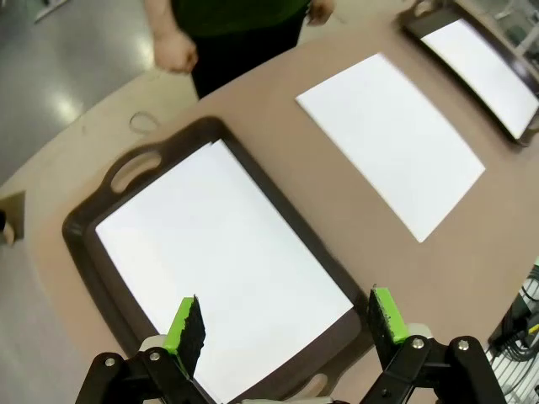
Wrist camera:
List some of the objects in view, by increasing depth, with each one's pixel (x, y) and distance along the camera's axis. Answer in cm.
dark brown tray: [337, 348]; 35.7 cm
white paper sheet: [204, 228]; 39.9 cm
white paper sheet: [408, 151]; 44.9 cm
white paper sheet: [456, 43]; 53.1 cm
dark brown tray: [425, 17]; 55.0 cm

